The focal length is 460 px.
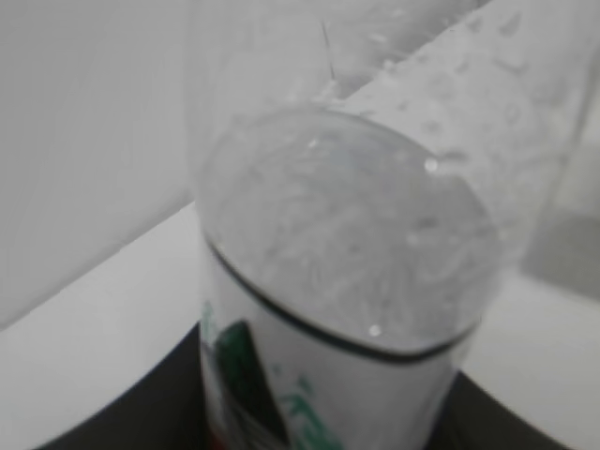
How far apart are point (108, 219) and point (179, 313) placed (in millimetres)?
107

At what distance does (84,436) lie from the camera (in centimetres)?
6.7

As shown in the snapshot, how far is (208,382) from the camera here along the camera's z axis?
9.2 cm

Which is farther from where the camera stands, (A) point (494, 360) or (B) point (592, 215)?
(B) point (592, 215)

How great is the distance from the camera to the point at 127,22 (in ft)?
1.020

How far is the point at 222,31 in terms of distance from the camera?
0.365 metres

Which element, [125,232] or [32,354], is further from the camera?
[125,232]

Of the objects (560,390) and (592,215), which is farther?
(592,215)

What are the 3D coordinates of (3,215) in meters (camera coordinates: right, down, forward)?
(-0.186, 0.004, 0.293)

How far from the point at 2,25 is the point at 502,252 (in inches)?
12.37

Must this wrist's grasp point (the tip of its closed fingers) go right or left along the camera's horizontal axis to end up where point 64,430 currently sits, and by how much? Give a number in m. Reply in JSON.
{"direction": "left", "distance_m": 0.121}

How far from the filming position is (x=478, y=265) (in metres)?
0.264

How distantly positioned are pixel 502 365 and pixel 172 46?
11.52 inches

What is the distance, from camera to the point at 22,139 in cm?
28.8

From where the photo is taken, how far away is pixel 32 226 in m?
0.307

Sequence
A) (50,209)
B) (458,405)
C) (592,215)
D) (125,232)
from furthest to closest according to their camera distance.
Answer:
(125,232)
(50,209)
(592,215)
(458,405)

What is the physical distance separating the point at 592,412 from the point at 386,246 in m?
0.132

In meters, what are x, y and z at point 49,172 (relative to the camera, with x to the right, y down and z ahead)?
(-0.164, -0.024, 0.304)

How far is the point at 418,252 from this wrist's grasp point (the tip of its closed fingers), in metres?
0.174

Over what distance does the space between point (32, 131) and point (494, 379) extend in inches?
11.54

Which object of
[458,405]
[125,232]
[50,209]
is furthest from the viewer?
[125,232]

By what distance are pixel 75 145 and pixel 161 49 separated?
91mm

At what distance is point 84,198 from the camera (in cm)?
32.6

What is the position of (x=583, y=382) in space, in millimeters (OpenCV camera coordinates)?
(118, 72, 193)

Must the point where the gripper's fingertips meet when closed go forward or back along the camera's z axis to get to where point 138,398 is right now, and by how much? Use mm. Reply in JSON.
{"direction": "back", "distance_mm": 43}

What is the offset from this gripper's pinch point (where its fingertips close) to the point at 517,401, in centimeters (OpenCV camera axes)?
(8.8, 4.8, 7.2)

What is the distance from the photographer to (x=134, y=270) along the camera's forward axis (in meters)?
0.330
